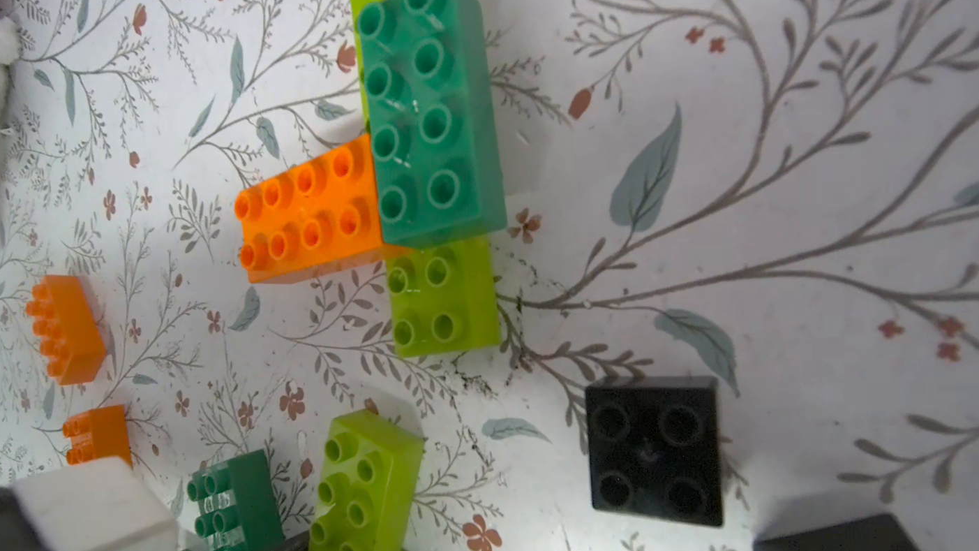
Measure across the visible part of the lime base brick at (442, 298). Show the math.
Physical size ≈ 3.6 cm
Endpoints: (391, 305), (495, 291)
Size in pixels = sqrt((495 - 391)^2 + (305 - 291)^2) = 105 px
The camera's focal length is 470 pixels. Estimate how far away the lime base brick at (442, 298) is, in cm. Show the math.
Depth = focal length * physical size / size in pixels = 470 * 3.6 / 105 = 16.1 cm
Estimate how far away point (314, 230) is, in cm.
15.0
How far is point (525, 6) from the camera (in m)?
0.15
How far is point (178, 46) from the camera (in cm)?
25.5
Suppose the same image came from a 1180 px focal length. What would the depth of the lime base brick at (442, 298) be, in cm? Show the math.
Depth = focal length * physical size / size in pixels = 1180 * 3.6 / 105 = 40.5 cm
